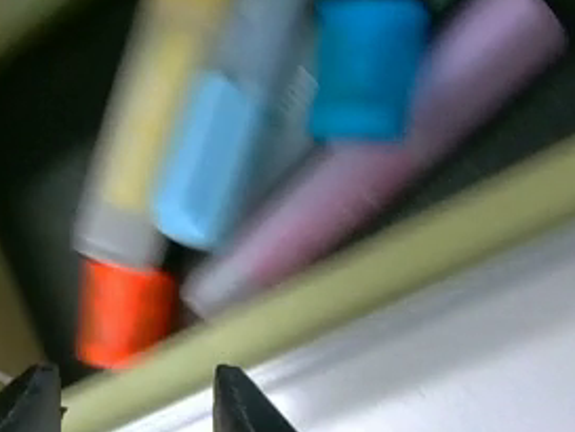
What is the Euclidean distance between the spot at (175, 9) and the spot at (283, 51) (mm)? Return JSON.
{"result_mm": 34}
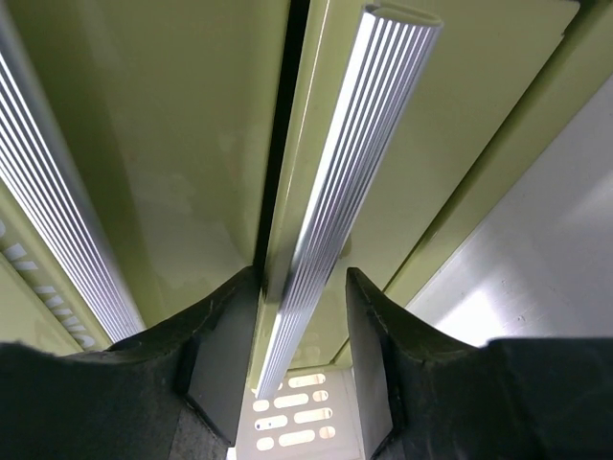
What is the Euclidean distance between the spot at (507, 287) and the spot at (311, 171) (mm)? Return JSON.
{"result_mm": 83}
